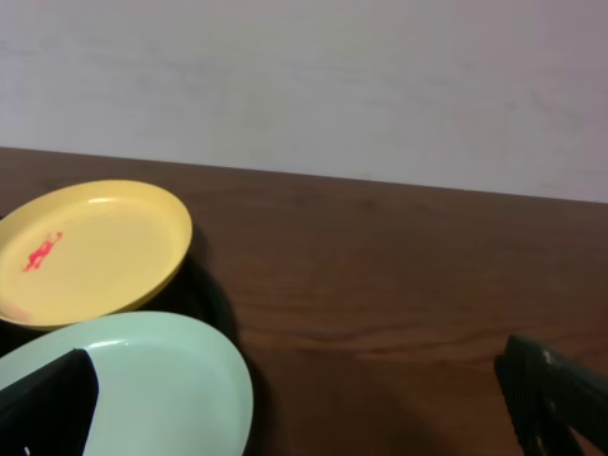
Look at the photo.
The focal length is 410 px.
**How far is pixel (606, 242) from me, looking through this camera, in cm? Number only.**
52.4

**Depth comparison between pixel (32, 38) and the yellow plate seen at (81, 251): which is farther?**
pixel (32, 38)

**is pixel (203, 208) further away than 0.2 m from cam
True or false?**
True.

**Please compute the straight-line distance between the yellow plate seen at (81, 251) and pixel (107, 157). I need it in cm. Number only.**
28.4

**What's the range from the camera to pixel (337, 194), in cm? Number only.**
56.8

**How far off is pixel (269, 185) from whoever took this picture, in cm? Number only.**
57.2

